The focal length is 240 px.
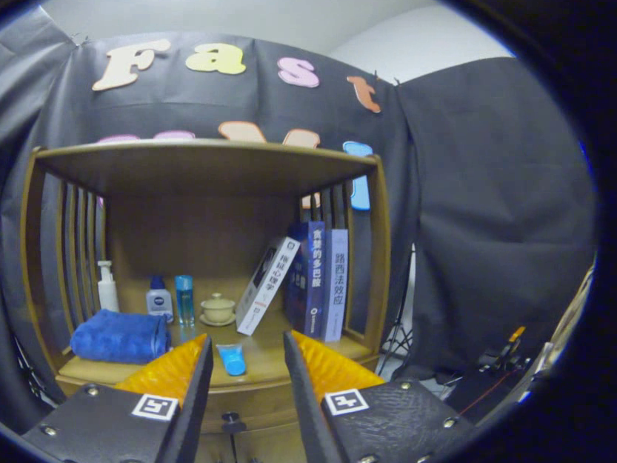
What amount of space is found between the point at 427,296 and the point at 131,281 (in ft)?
4.089

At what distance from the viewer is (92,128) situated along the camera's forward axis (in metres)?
0.486

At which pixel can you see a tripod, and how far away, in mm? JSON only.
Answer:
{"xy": [398, 336], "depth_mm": 1224}

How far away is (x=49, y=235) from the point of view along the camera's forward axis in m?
0.403

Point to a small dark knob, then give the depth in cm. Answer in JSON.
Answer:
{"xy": [231, 417], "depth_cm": 24.6}

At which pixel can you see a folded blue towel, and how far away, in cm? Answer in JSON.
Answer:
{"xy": [120, 336], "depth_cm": 26.0}

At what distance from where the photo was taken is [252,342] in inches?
16.85

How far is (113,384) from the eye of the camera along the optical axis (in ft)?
0.624

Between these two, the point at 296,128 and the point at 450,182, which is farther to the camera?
the point at 450,182

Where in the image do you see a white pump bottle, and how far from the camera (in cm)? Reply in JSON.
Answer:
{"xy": [107, 287], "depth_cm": 37.8}

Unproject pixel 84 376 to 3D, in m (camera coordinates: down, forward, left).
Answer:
(0.253, 0.173, 0.312)

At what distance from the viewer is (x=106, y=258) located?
0.442m

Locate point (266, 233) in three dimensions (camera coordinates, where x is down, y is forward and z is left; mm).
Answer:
(7, 663, 116)

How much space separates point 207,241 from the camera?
0.588 meters

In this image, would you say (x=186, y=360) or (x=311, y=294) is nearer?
(x=186, y=360)

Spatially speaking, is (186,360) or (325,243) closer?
(186,360)

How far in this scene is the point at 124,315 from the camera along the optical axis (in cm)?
34.2

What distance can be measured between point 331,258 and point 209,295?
35.0 centimetres

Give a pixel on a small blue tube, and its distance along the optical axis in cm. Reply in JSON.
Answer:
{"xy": [232, 358], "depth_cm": 30.0}

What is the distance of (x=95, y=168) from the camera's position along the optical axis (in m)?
0.273

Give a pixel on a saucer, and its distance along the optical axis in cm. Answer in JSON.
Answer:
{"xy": [226, 323], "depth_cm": 49.1}

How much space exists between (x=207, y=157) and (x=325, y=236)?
0.271m

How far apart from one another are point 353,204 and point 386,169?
0.339 m
